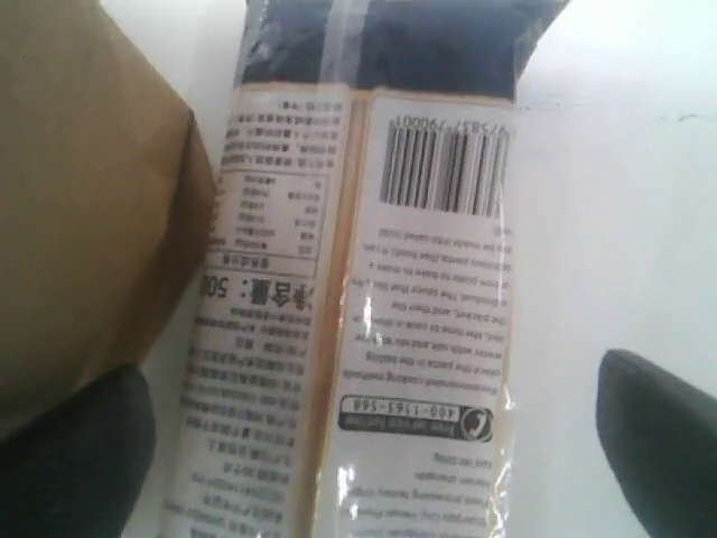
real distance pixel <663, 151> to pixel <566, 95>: 3.3 centimeters
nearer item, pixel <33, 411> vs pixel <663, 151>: Pixel <33, 411>
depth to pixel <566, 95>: 16.8 centimeters
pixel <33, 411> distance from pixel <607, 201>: 15.2 centimeters
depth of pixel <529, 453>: 15.6 centimeters
